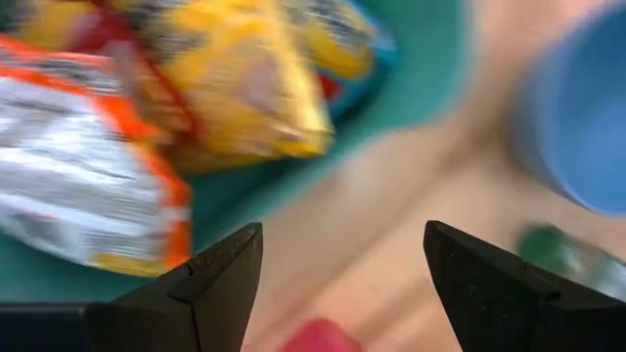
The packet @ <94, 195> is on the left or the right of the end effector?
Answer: left
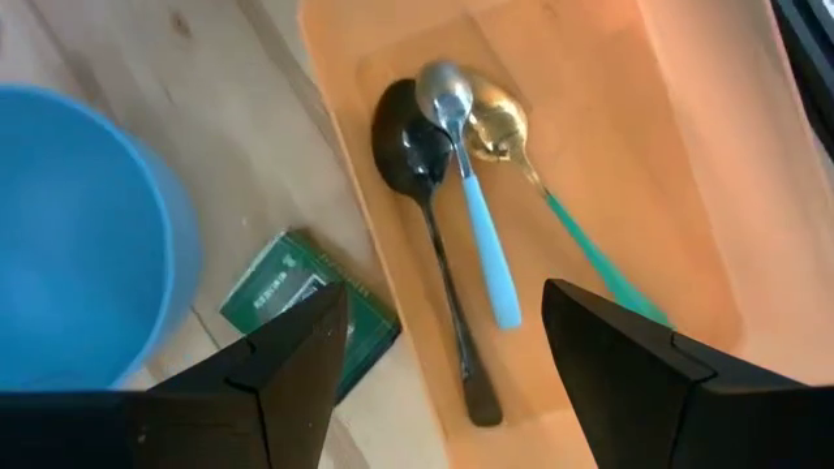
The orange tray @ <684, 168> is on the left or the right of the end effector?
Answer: right
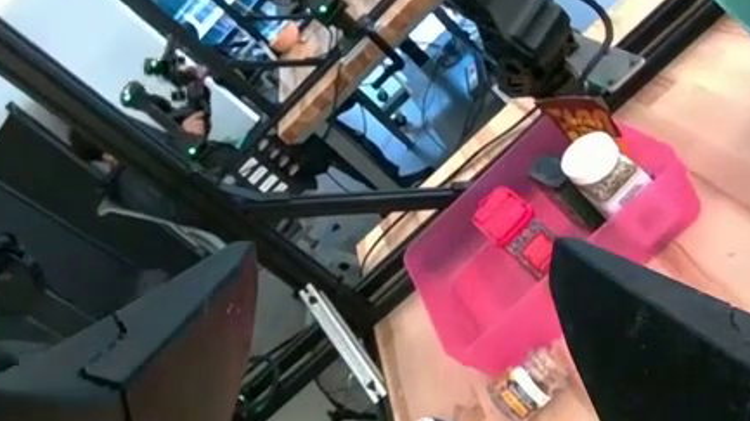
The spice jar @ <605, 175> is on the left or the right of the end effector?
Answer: right
